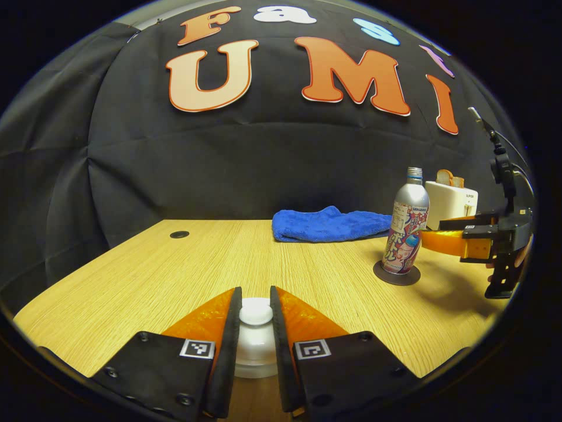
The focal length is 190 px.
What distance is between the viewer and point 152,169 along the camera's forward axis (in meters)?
0.506

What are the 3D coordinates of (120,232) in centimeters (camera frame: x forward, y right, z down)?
(53.0, -61.8, 9.6)

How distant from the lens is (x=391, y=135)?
0.499 meters

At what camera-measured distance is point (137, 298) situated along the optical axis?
0.622 ft

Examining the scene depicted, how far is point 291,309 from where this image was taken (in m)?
0.109

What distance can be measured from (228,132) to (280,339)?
1.834 feet

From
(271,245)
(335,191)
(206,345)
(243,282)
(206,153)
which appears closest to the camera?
(206,345)

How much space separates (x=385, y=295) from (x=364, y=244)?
19.7cm

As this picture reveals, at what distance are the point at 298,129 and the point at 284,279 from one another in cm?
44.6

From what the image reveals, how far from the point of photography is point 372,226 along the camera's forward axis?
0.431 meters

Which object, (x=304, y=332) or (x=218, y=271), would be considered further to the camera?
(x=218, y=271)

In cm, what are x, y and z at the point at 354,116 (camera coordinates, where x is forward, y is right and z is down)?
(47.1, 23.3, -31.8)

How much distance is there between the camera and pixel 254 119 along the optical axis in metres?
0.483

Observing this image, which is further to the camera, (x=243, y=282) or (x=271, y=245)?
(x=271, y=245)

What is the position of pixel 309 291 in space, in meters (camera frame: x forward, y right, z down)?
(0.248, 0.045, 0.131)

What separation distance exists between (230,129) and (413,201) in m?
0.500

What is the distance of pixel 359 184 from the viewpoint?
562 mm

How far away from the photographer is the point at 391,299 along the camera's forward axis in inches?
8.09

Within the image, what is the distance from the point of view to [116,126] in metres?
0.408

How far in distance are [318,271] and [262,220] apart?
332mm

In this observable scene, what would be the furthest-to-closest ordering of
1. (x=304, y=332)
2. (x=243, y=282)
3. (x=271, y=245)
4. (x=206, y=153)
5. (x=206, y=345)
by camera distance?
(x=206, y=153)
(x=271, y=245)
(x=243, y=282)
(x=304, y=332)
(x=206, y=345)

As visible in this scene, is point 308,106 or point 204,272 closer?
point 204,272

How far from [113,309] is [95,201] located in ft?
1.944
